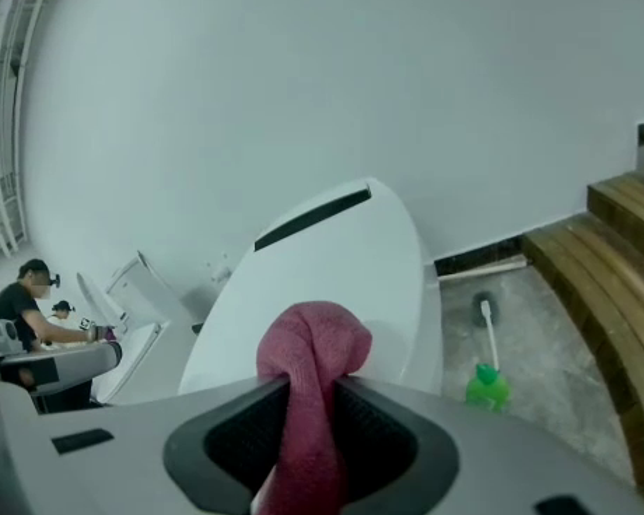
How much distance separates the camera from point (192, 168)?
750 millimeters
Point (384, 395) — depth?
62 millimeters
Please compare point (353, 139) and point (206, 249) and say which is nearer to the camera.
Point (353, 139)
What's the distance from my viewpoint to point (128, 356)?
697 millimeters
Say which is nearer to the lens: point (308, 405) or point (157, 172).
Point (308, 405)
